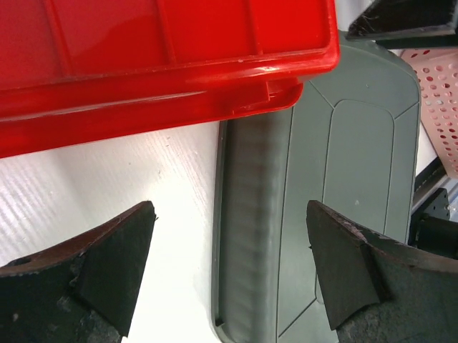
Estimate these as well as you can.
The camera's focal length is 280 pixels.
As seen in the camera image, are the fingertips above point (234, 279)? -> Yes
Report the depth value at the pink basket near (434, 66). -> 13.7in
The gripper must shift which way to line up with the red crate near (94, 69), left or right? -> Left
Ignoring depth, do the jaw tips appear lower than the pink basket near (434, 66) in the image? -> Yes
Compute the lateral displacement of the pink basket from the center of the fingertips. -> 10.1in to the right
